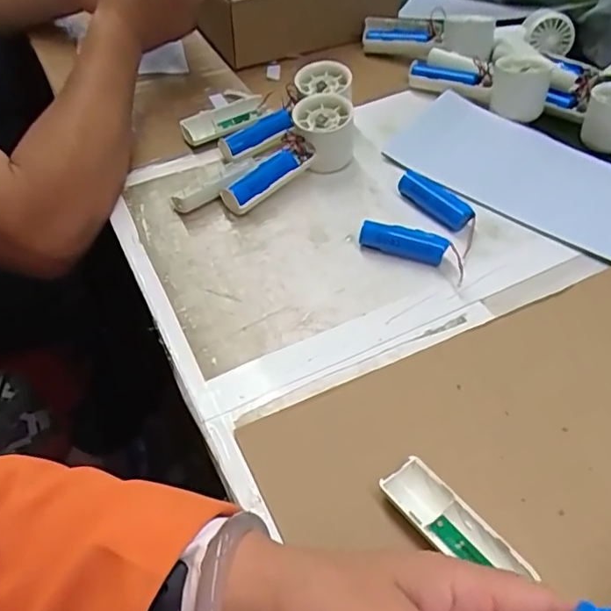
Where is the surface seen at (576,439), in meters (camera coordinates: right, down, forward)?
(0.181, 0.090, 0.385)

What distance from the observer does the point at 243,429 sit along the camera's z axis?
389 millimetres

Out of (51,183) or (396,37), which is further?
(396,37)

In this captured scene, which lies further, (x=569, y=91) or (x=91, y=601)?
(x=569, y=91)

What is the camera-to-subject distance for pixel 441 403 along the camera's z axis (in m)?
0.404

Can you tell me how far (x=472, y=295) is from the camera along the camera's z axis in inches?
18.28

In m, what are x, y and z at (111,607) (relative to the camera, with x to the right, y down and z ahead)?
(-0.084, 0.130, 0.247)

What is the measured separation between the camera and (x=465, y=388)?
1.329 feet

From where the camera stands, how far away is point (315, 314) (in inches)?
17.76

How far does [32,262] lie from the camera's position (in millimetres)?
478

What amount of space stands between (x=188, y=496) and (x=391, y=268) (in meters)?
0.263

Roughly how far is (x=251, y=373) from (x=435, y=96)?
1.315ft

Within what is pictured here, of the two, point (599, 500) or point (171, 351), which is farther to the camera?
point (171, 351)

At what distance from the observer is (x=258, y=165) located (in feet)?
1.760

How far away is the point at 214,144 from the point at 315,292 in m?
0.213

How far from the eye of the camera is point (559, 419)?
393 millimetres

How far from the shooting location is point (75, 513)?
271 millimetres

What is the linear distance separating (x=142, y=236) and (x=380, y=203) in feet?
0.724

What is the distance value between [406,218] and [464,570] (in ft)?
1.173

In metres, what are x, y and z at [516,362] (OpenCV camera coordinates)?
(0.154, 0.041, 0.418)

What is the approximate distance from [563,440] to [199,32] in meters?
0.568

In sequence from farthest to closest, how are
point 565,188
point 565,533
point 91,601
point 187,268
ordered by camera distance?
point 565,188, point 187,268, point 565,533, point 91,601

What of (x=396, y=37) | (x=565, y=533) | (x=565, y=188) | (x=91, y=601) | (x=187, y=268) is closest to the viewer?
(x=91, y=601)
